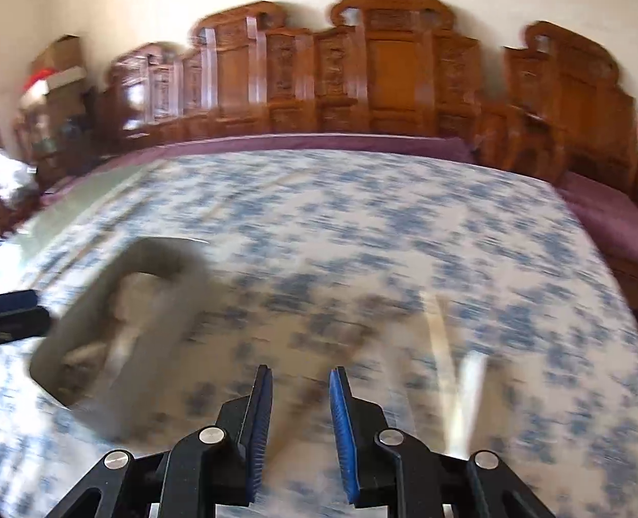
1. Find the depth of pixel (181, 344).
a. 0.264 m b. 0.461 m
a.
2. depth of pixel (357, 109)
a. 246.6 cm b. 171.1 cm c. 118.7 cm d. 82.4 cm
c.
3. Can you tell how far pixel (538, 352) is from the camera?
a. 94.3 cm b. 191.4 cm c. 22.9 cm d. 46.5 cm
c.
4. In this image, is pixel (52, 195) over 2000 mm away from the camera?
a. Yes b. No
b.
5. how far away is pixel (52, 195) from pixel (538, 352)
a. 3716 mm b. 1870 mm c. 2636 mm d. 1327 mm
b.
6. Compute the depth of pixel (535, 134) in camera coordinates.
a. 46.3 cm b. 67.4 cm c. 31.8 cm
b.
